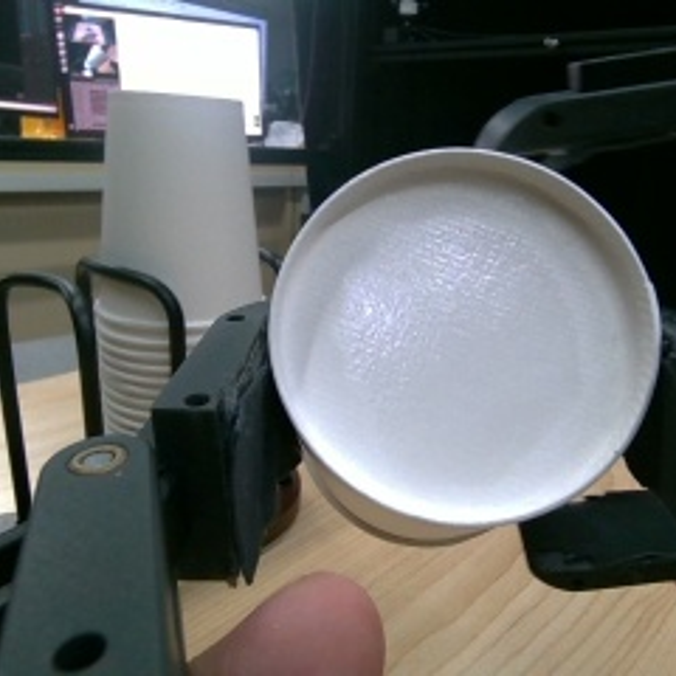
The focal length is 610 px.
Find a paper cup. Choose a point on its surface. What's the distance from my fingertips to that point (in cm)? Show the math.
Where the fingertips would meet: pixel (443, 378), depth ≈ 11.4 cm
Paper cup: pixel (468, 322), depth ≈ 9.1 cm
Forward = object depth - fingertip depth = 9.1 - 11.4 = -2.3 cm
Right of the fingertips ≈ 0.2 cm
Down from the fingertips ≈ -1.0 cm
Straight-line distance = √(forward² + right² + down²) = √((-2.3)² + 0.2² + (-1.0)²) = 2.5 cm
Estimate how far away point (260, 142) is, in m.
2.096
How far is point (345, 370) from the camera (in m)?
0.089
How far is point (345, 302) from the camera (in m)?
0.091
